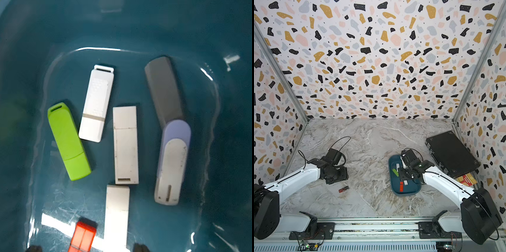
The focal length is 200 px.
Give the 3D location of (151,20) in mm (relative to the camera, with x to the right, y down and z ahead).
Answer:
(14, -61, 135)

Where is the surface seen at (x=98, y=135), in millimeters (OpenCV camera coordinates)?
(-22, 7, 153)

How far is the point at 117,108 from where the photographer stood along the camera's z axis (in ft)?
0.508

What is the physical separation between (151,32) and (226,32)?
0.044 metres

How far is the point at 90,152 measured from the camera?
0.158m

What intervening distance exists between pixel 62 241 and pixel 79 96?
114 mm

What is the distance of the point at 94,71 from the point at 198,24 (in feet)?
0.234

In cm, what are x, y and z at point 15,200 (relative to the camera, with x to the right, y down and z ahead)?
(-8.7, 5.5, 14.0)

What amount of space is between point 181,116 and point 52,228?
13.3cm

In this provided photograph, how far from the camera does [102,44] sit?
159 millimetres

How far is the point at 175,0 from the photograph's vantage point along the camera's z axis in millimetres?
118

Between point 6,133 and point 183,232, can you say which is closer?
point 6,133

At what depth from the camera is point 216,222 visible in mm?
147

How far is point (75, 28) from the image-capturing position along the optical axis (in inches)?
5.60

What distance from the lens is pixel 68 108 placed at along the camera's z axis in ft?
0.509

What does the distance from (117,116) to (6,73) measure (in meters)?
0.081

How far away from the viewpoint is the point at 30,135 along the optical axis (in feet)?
0.489

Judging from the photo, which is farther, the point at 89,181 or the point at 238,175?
the point at 89,181

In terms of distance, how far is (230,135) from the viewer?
0.150m

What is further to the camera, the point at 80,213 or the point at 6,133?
the point at 80,213

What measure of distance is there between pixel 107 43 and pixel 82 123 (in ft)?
0.199
